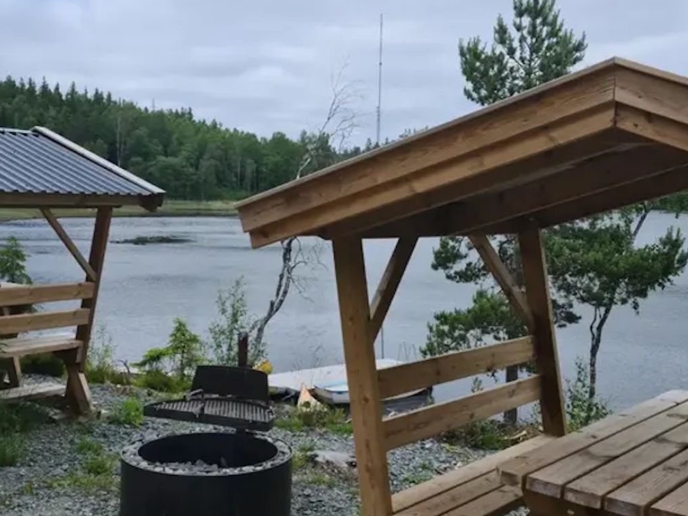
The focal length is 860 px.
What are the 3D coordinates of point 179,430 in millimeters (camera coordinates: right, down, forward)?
(-1342, 1406, 7006)

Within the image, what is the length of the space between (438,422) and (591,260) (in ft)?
28.8

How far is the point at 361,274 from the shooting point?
365cm

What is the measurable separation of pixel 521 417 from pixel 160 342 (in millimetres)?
6608

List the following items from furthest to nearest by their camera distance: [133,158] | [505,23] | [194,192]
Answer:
[133,158], [194,192], [505,23]

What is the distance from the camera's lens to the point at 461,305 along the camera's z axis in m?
19.1

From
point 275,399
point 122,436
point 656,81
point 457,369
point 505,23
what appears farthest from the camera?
point 505,23

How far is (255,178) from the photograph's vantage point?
89.2 feet

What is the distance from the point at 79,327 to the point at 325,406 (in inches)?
101

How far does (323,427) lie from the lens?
24.5 ft

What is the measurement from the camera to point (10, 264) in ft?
36.1

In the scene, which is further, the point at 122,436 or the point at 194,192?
the point at 194,192

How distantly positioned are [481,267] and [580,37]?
12.4ft

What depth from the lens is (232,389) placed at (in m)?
5.05

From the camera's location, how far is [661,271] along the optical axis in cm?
1251

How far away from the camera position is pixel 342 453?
253 inches

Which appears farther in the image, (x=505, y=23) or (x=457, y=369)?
(x=505, y=23)

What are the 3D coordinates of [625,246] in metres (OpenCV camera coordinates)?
(4.22, -0.17, 12.92)

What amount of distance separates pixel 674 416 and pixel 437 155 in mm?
1995

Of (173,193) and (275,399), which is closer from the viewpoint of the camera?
(275,399)

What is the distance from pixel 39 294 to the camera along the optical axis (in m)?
6.63

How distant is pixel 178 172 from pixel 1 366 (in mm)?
27779

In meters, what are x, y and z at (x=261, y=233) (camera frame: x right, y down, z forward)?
(-0.35, -0.10, 3.63)
